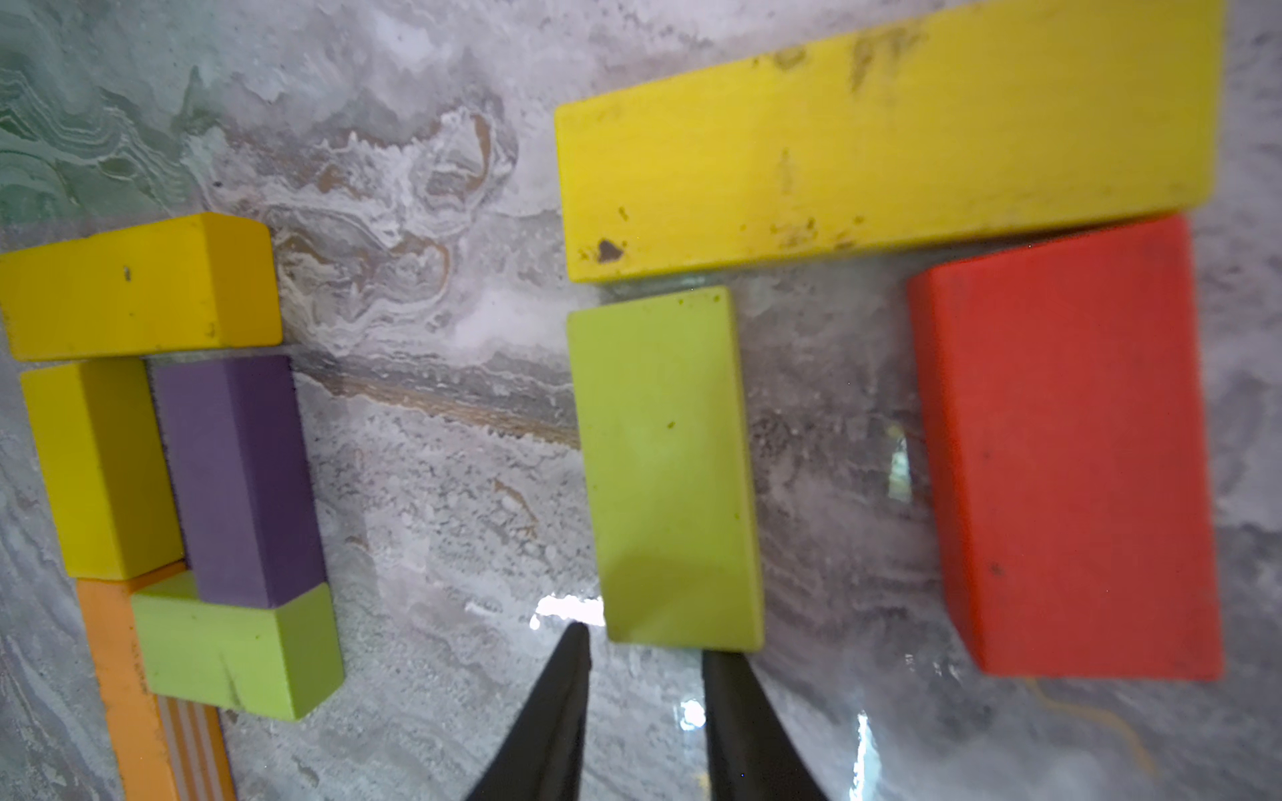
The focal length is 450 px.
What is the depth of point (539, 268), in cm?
9.8
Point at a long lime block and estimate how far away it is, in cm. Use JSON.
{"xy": [237, 653], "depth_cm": 12.1}
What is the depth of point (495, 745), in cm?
11.9
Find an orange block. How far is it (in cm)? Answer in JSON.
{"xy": [133, 695], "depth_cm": 13.9}
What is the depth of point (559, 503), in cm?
10.4
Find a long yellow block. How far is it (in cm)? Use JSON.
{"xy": [139, 285], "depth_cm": 11.2}
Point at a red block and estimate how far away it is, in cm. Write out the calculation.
Position in the image: (1067, 449)
Opposite edges: (1047, 242), (1081, 677)
Apparent span = sqrt((1081 - 1047)^2 + (677 - 242)^2) = 436 px
Real span: about 5.9 cm
Distance = focal length * real span / apparent span = 450 * 5.9 / 436 = 6.1 cm
